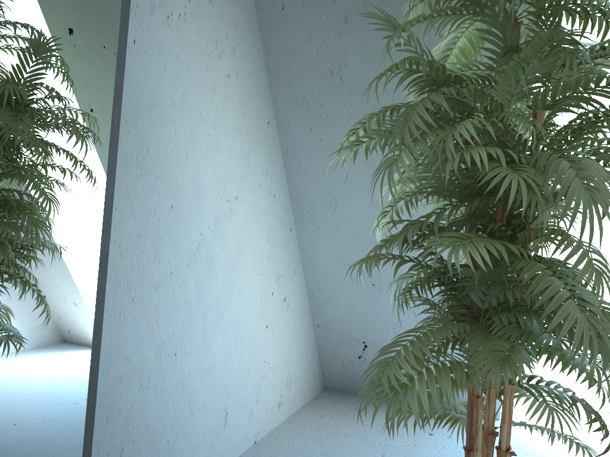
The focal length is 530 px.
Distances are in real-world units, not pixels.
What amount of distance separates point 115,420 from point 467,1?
1.57 metres

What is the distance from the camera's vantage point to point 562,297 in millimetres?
1056

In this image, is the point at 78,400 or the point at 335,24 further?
the point at 335,24

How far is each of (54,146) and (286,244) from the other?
1.56 meters

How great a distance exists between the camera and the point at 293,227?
285 centimetres

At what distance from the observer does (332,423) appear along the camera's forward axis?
9.58 feet

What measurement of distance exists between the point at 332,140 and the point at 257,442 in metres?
1.50

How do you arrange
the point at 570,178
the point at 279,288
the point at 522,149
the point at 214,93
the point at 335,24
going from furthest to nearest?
the point at 279,288 → the point at 335,24 → the point at 214,93 → the point at 522,149 → the point at 570,178

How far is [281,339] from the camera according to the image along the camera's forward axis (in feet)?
9.14

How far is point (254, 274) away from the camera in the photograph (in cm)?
241

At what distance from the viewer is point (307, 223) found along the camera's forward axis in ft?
9.25

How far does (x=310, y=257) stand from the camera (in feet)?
9.68

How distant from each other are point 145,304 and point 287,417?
1.57m

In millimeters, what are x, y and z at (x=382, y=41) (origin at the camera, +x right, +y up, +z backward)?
(317, 764, -2154)

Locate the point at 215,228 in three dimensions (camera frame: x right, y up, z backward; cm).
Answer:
(-35, 0, -206)

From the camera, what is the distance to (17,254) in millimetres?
1232

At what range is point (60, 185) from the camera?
1338 mm

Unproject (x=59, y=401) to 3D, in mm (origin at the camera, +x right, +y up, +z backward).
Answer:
(-643, -456, -1387)

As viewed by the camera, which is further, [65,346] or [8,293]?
[65,346]

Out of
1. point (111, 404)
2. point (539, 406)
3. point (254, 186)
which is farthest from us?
point (254, 186)

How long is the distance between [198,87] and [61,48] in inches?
24.1

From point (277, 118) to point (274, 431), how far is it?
159 cm

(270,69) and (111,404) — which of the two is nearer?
(111,404)
